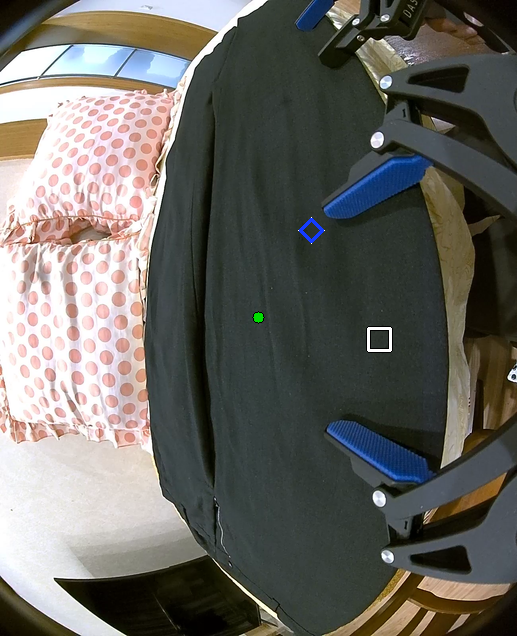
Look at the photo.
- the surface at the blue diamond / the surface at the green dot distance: 6.1 centimetres
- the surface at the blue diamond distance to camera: 11.7 centimetres
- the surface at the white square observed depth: 9.1 centimetres
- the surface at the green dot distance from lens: 14.9 centimetres
